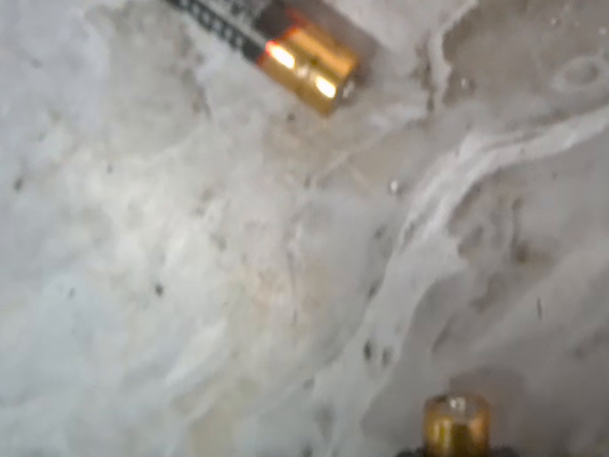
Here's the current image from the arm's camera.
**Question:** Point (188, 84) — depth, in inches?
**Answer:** 4.0

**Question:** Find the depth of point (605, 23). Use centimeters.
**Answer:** 8.3

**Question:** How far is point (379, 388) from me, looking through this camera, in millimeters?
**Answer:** 104

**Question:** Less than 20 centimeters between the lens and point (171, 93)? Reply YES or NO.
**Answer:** YES

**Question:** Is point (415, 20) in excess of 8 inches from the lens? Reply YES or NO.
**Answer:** NO

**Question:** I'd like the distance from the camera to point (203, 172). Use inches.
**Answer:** 4.1

